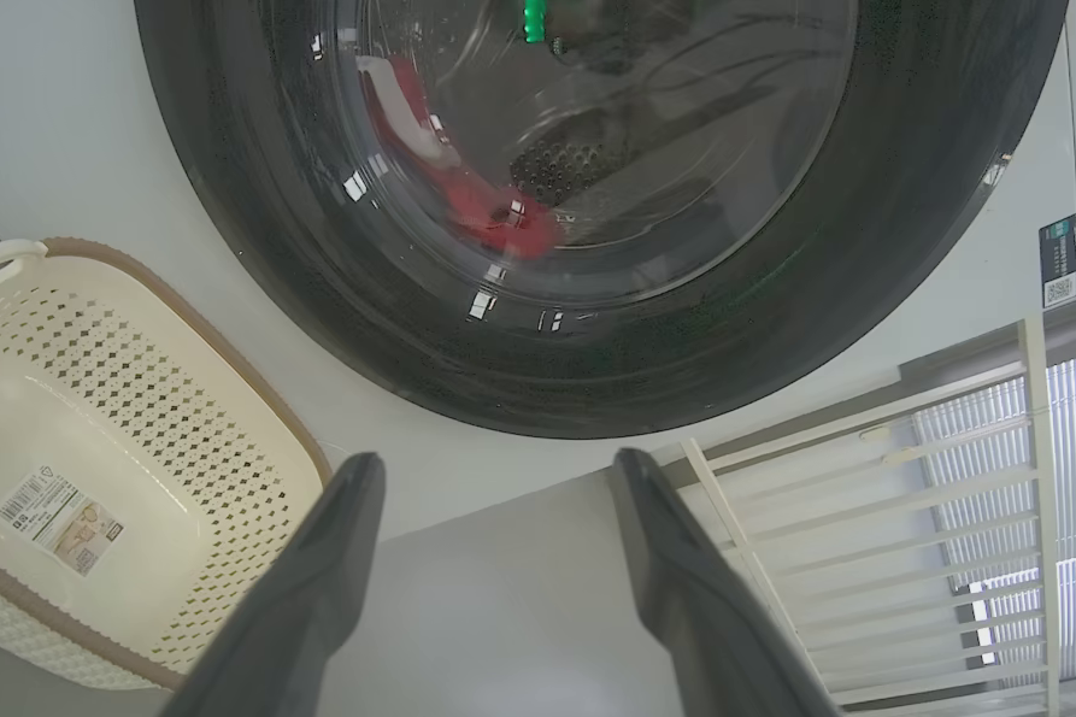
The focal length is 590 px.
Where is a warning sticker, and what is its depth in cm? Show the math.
Location: (48, 510)
Endpoints: (15, 485), (105, 552)
Apparent size = √((105 - 15)² + (552 - 485)²) = 112 px
Real size ≈ 8.0 cm
Depth = focal length · real size / apparent size = 590 · 8.0 / 112 = 42.1 cm
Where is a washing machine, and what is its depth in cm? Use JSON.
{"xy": [578, 203], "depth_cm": 45.5}
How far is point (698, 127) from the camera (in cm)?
39.8
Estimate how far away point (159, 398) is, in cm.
48.9
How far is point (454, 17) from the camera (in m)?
0.398
